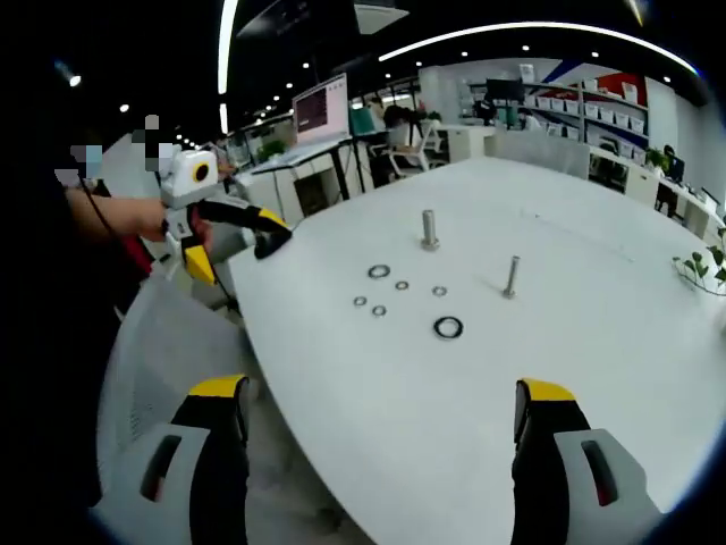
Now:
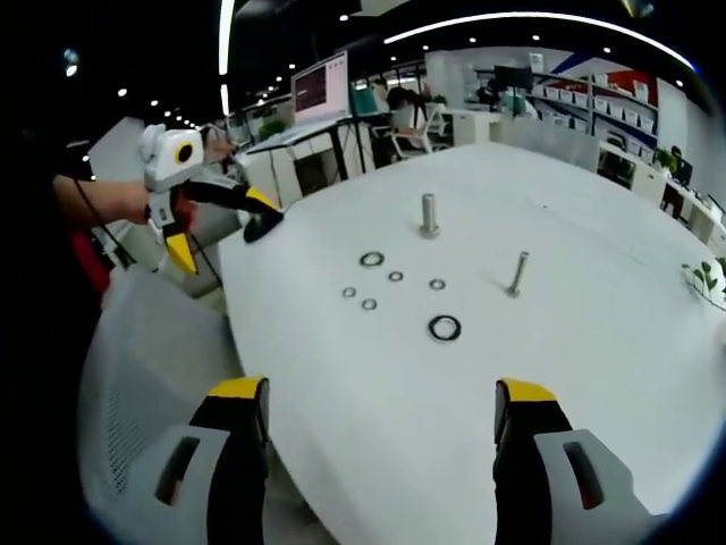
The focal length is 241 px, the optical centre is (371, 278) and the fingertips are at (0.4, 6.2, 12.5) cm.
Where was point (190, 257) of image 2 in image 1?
[209, 267]
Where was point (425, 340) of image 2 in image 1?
[430, 340]
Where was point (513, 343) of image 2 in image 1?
[513, 341]
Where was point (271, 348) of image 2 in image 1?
[286, 354]
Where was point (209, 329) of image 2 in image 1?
[228, 340]
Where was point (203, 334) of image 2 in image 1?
[222, 344]
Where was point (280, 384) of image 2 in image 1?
[297, 388]
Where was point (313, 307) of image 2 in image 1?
[325, 316]
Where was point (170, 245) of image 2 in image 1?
[189, 256]
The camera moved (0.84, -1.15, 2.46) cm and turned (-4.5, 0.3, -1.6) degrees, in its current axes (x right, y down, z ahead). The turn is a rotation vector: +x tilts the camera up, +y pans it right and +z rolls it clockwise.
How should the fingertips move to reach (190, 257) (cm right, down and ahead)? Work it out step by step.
In image 1: (209, 267)
Lens distortion: too large to triangulate
Depth ≈ 18.7 cm
Right of the camera ≈ -17.8 cm
Down from the camera ≈ -2.1 cm
From the fingertips = (right, down, depth) - fingertips = (-17.8, -2.1, 18.7) - (0.4, 6.2, 12.5) = (-18.2, -8.3, 6.2) cm
If I closed now, would that point be between the fingertips? no
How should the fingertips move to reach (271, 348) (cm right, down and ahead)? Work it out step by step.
In image 1: (286, 354)
Lens distortion: small
With the camera's turn undone = (286, 354) rotated by (4.5, -0.3, 1.6) degrees = (285, 331)
Parallax in y = 331 - 348 = -17 px
Pixels from centre = 331 - 278 = 53 px
Depth = (focal length · move down - pixels from centre · move ahead) / parallax = (241 · (-1.15) - 53 · 2.46) / (-17) = (-277.15 - 130.38) / (-17) = -407.53 / (-17) = 24.0 cm
Right of the camera ≈ -10.9 cm
Down from the camera ≈ 7.6 cm
From the fingertips = (right, down, depth) - fingertips = (-10.9, 7.6, 24.0) - (0.4, 6.2, 12.5) = (-11.3, 1.4, 11.5) cm
If I closed now, would that point be between the fingertips? no
